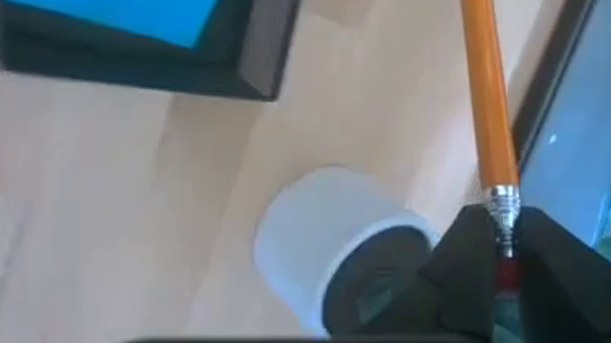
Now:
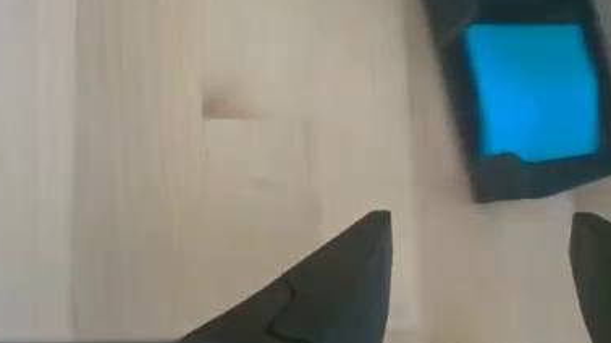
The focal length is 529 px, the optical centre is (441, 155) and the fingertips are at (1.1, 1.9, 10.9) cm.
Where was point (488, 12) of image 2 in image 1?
out of view
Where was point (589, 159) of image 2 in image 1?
[180, 52]
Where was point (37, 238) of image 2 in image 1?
out of view
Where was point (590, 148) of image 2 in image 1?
[190, 42]
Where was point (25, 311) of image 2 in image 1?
out of view
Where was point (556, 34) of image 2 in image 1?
out of view
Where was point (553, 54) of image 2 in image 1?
out of view
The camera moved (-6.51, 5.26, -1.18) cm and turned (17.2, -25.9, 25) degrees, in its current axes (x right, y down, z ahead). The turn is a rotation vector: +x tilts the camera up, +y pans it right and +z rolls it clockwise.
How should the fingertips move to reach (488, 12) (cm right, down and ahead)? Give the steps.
Match in image 1: out of view, so can't triangulate
Estimated depth ≈ 26.4 cm
Right of the camera = (x − centre x) × depth / focal length = (488 − 441) × 26.4 / 529 = 2.3 cm
Down from the camera = (y − centre y) × depth / focal length = (12 − 155) × 26.4 / 529 = -7.1 cm
From the fingertips = (right, down, depth) − fingertips = (2.3, -7.1, 26.4) − (1.1, 1.9, 10.9) = (1.2, -9.0, 15.5) cm
If I closed now, would that point be between the fingertips? no
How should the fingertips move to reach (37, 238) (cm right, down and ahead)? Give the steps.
Match in image 1: out of view, so can't triangulate
Estimated depth ≈ 19.5 cm
Right of the camera ≈ -15.1 cm
Down from the camera ≈ 3.1 cm
From the fingertips = (right, down, depth) − fingertips = (-15.1, 3.1, 19.5) − (1.1, 1.9, 10.9) = (-16.2, 1.2, 8.6) cm
If I closed now, would that point be between the fingertips? no
